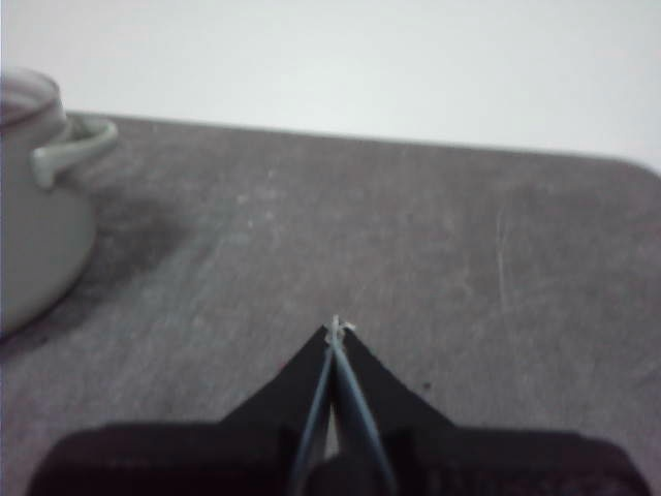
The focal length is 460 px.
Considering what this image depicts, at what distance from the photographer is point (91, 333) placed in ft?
1.032

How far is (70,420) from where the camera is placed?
255 millimetres

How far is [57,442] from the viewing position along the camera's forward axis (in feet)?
0.795

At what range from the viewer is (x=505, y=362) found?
1.036 feet

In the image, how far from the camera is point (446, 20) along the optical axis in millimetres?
657

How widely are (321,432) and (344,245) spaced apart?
33.5 cm

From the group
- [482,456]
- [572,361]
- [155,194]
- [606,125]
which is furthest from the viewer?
[606,125]

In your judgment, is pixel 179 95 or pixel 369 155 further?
pixel 179 95

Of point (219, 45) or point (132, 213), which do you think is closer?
point (132, 213)

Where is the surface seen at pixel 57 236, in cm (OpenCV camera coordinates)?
(-17.9, -0.7, 29.8)

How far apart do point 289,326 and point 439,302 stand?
4.77 inches

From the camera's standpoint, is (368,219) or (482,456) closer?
(482,456)

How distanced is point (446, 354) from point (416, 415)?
24.6cm

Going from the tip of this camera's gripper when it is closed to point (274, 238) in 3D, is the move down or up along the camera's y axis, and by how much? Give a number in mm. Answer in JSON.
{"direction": "up", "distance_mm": 34}

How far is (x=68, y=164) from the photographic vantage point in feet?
0.922

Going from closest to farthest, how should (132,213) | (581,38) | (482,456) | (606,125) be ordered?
1. (482,456)
2. (132,213)
3. (581,38)
4. (606,125)

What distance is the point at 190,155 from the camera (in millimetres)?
615

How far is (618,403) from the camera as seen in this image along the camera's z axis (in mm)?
290

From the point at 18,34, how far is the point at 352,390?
85.6 cm

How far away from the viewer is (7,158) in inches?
10.08

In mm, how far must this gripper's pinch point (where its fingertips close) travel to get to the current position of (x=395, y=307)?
232

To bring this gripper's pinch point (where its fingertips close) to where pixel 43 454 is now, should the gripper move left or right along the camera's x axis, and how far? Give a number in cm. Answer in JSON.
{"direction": "left", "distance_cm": 15.0}

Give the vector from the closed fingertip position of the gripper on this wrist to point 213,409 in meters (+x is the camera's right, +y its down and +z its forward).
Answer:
(-0.072, 0.067, 0.134)

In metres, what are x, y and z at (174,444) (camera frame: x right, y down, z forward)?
(-0.019, 0.023, 0.054)

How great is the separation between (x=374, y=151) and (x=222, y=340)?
43.8 cm

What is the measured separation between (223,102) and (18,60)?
32.3 cm

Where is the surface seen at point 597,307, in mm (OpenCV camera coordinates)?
(208, 49, 376)
